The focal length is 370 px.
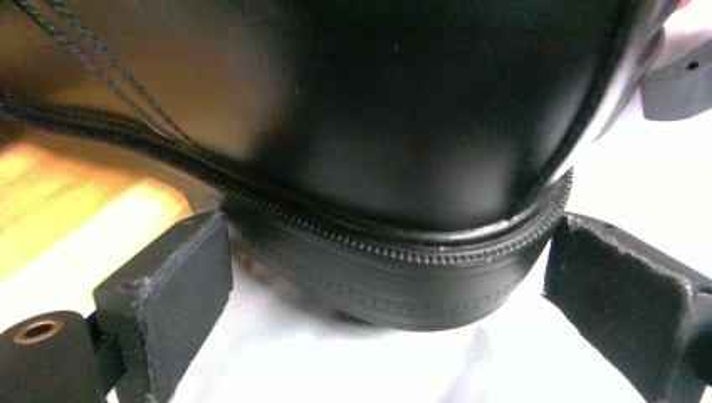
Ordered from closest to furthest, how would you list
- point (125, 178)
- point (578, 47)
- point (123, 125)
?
point (578, 47) < point (123, 125) < point (125, 178)

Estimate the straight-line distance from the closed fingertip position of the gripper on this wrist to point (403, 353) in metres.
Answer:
0.042

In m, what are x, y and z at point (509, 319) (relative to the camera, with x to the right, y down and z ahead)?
(0.052, 0.040, 0.124)

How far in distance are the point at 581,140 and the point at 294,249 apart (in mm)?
61

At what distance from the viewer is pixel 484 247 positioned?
2.87 inches

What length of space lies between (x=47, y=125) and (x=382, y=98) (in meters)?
0.114

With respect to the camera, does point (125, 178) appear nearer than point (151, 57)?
No

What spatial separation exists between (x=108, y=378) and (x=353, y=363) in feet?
0.238

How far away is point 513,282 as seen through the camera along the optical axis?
0.278ft

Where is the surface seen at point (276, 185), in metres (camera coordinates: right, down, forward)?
(-0.018, -0.004, 0.082)

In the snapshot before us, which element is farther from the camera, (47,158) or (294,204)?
(47,158)

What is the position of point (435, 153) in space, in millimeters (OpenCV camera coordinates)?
(13, -8, 60)

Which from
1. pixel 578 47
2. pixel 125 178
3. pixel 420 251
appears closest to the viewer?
pixel 578 47

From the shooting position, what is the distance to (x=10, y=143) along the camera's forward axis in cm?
13.8

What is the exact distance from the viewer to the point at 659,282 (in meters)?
0.063

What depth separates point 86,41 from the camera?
78mm

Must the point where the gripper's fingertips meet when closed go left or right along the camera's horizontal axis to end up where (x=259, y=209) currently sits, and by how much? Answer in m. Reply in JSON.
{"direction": "left", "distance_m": 0.031}

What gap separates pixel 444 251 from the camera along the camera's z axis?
0.072m

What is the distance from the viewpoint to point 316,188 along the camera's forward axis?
0.248ft

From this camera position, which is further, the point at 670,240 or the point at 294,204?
the point at 670,240

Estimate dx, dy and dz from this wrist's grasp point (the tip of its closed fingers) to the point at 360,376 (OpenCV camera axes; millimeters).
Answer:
(-8, 48, 1)

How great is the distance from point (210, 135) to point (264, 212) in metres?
0.021

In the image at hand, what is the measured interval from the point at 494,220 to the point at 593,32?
37mm

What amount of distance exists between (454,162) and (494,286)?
3.5 centimetres

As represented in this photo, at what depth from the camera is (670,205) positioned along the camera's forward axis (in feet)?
0.479

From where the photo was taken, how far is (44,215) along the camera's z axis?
12.7cm

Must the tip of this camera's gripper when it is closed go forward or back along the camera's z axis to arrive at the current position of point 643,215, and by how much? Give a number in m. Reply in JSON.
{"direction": "forward", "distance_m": 0.030}
